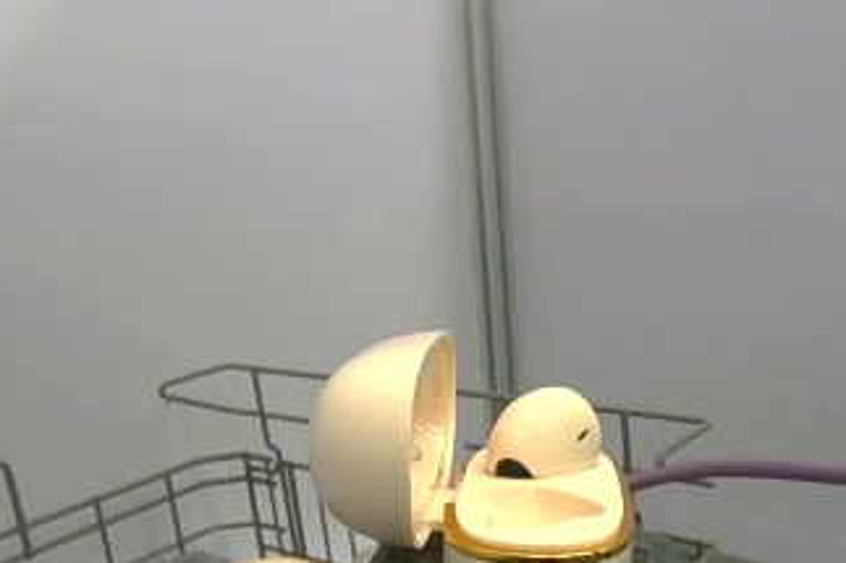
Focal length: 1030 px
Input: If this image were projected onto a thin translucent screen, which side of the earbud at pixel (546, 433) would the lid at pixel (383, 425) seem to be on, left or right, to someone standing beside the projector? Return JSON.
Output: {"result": "left"}
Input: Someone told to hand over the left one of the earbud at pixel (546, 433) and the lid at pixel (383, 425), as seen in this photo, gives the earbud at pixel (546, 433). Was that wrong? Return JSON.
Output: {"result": "yes"}
